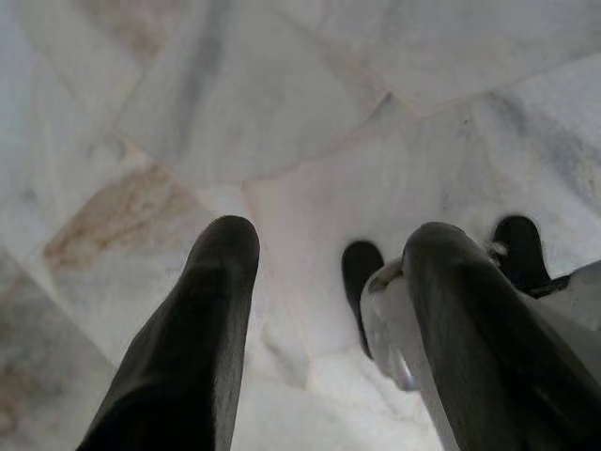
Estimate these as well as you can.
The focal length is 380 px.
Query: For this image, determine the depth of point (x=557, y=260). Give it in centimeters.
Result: About 61.2 centimeters.
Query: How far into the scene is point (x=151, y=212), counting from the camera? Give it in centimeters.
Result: About 65.3 centimeters.
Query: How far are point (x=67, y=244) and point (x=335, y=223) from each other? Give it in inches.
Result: About 18.8 inches.
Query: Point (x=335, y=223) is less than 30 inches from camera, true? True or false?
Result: True.
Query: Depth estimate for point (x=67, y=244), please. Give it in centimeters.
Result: About 67.3 centimeters.
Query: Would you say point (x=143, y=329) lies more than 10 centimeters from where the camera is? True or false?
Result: False.
